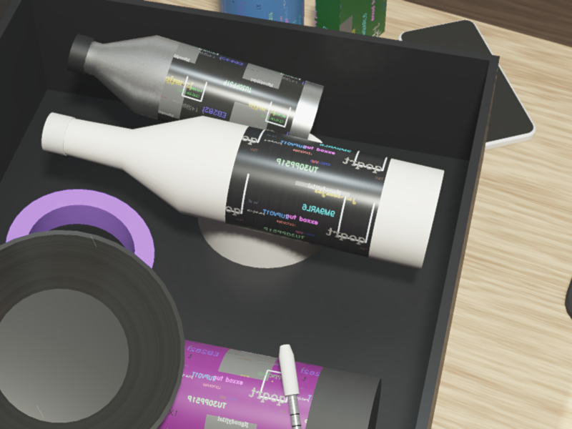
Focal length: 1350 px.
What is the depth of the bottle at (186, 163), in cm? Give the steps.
Real span: about 30.1 cm
Edge pixels: (44, 130), (432, 220)
Apparent span = sqrt((432 - 44)^2 + (220 - 130)^2) = 398 px
Distance from the camera = focal length * real span / apparent span = 1350 * 30.1 / 398 = 102.1 cm
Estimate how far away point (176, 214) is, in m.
1.11
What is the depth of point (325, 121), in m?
1.16
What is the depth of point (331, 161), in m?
0.98
